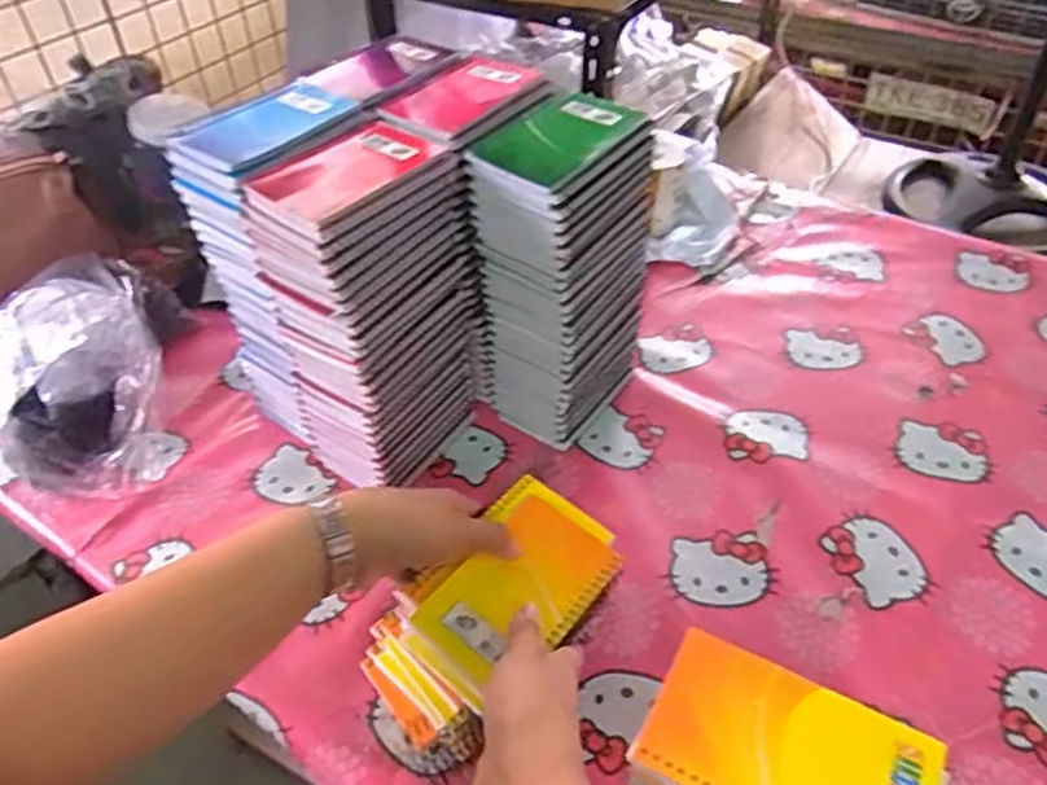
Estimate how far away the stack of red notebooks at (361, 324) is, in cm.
68.3
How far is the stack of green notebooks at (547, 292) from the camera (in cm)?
70.9
